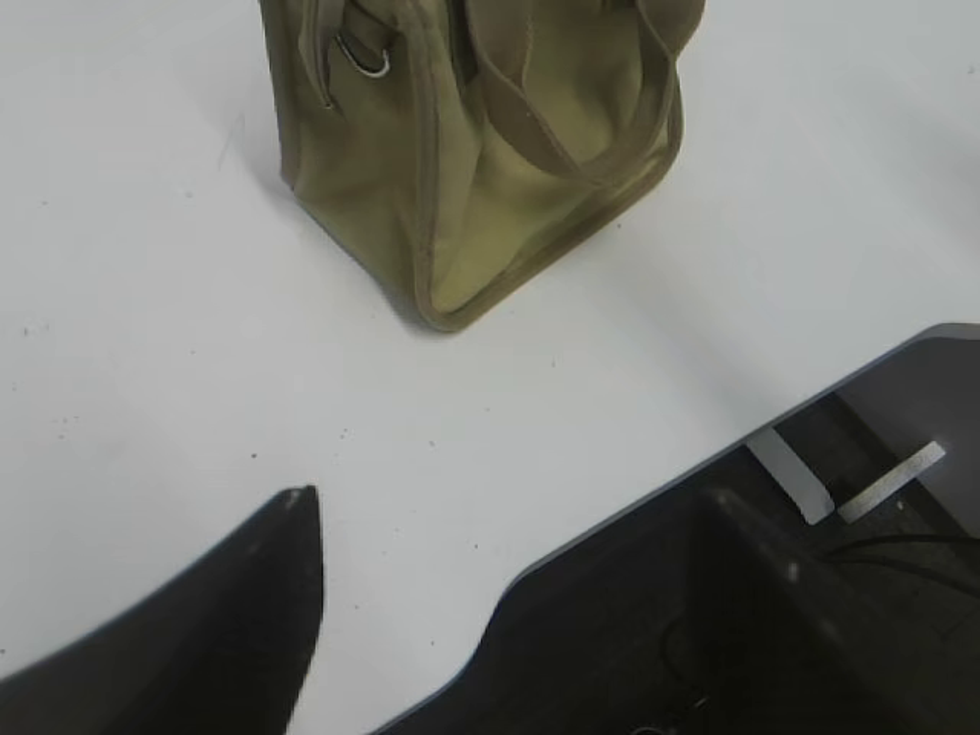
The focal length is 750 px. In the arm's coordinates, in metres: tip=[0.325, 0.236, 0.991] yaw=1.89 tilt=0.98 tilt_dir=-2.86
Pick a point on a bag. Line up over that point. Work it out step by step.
Bag: pixel (464, 138)
Going straight down, the gripper lands: below the picture
Offset right in the picture ≈ -0.009 m
Offset up in the picture ≈ 0.227 m
Picture right, in the arm's axes = (cos(yaw), sin(yaw)) = (cos(1.89), sin(1.89)) = (-0.314, 0.949)
Picture up, in the arm's axes = (-sin(yaw), cos(yaw)) = (-0.949, -0.314)
Move = offset right × picture right + offset up × picture up = -0.009 × (-0.314, 0.949) + 0.227 × (-0.949, -0.314) = (-0.213, -0.080) m
New position = tip + move = (0.325, 0.236) + (-0.213, -0.080) = (0.112, 0.156) m
Length of the move = √((-0.213)² + (-0.080)²) = 0.228 m
Lined up before moving (within 0.02 m)? 0.228 ≥ 0.02, so no
